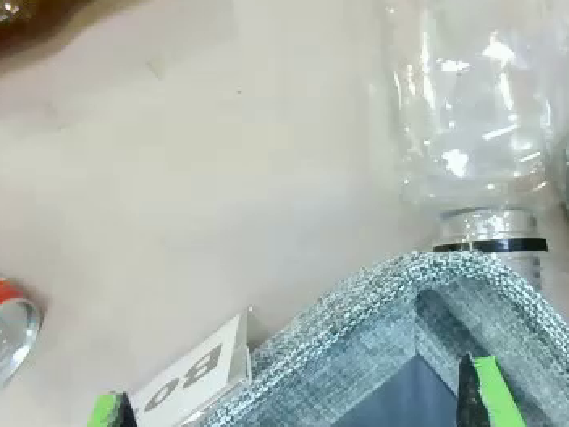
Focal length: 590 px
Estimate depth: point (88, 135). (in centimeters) approx. 27.5 centimeters
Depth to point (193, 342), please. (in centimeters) approx. 25.5 centimeters
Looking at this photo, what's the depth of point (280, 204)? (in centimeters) approx. 25.8 centimeters
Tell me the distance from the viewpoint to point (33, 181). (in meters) approx. 0.276 meters
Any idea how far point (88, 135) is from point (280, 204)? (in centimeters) approx. 10.2 centimeters
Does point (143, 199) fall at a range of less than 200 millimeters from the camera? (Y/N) N
